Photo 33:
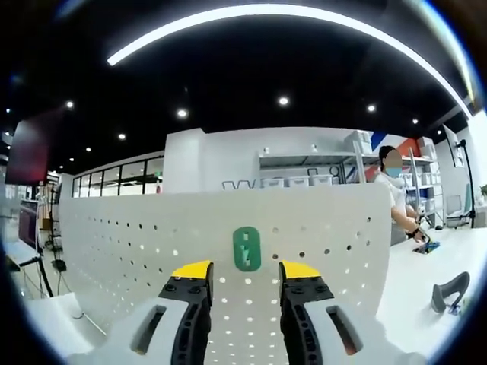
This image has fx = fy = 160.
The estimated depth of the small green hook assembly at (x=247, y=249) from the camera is 0.14 m.
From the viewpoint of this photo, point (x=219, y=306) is 0.14 m away.
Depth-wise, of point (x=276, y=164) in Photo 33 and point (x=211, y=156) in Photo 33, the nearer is point (x=276, y=164) in Photo 33.
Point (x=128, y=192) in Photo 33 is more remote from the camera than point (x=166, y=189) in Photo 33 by 0.95 m.
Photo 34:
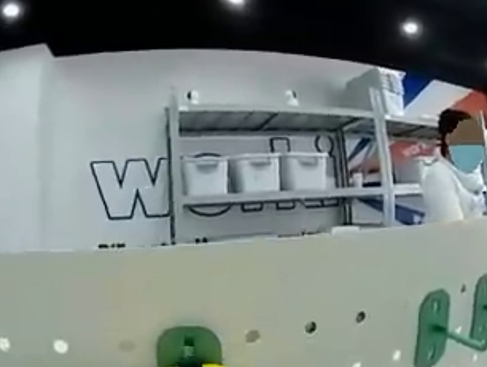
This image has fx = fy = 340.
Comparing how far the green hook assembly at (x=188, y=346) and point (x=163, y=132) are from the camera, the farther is point (x=163, y=132).
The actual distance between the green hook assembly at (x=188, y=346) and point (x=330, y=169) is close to 2.89 m.
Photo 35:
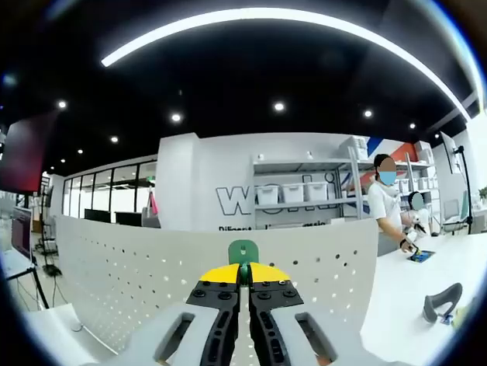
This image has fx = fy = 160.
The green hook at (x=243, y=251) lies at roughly 0.13 m from the camera.
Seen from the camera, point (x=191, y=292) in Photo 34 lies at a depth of 0.12 m.
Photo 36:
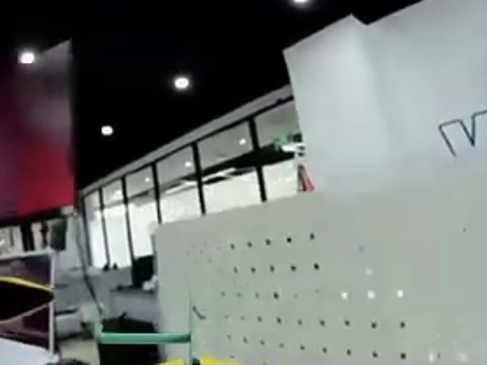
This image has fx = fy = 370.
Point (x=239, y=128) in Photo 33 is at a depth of 3.02 m.
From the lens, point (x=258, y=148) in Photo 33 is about 2.70 m away.
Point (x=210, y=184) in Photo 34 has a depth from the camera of 2.03 m.
